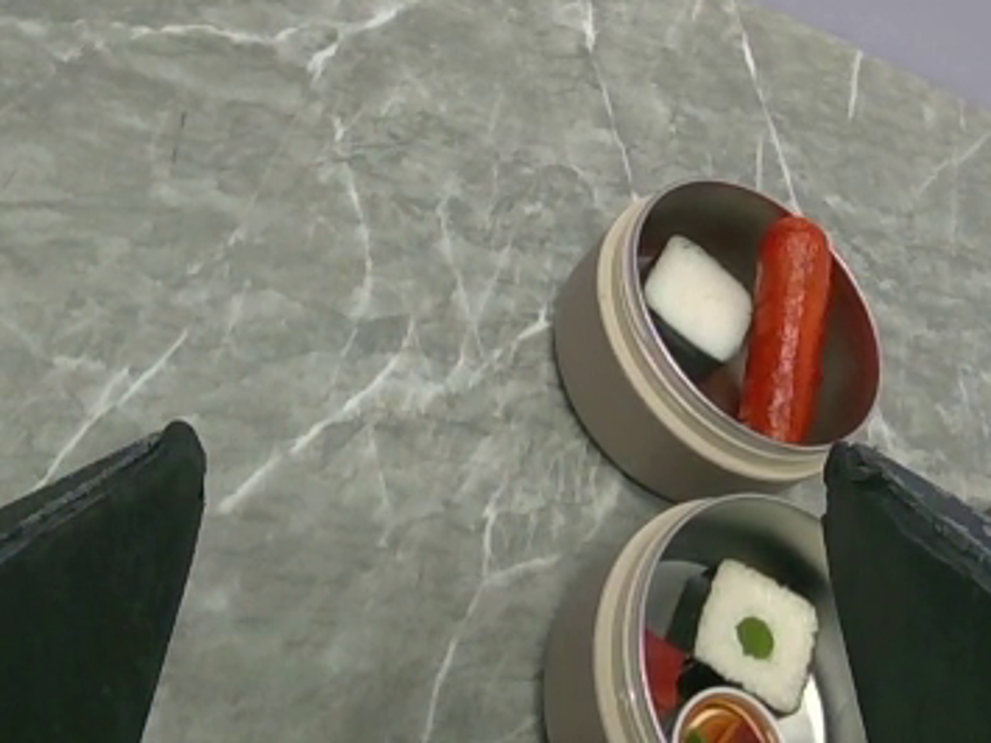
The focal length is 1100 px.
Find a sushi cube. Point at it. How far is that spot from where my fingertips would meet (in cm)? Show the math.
Where the fingertips would meet: at (507, 461), depth ≈ 14.9 cm
Sushi cube: at (757, 629), depth ≈ 34.4 cm
Ahead = object depth - fingertip depth = 34.4 - 14.9 = 19.5 cm
Right of the fingertips ≈ 7.1 cm
Down from the fingertips ≈ 7.6 cm
Straight-line distance = √(ahead² + right² + down²) = √(19.5² + 7.1² + 7.6²) = 22.1 cm
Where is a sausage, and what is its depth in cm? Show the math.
Pixel: (794, 280)
Edge pixels: (753, 325), (825, 333)
Apparent size = √((825 - 753)² + (333 - 325)²) = 72 px
True size ≈ 2.7 cm
Depth = focal length · true size / apparent size = 1100 · 2.7 / 72 = 41.2 cm
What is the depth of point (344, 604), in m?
0.314
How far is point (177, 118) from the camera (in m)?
0.367
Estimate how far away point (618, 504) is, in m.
0.380
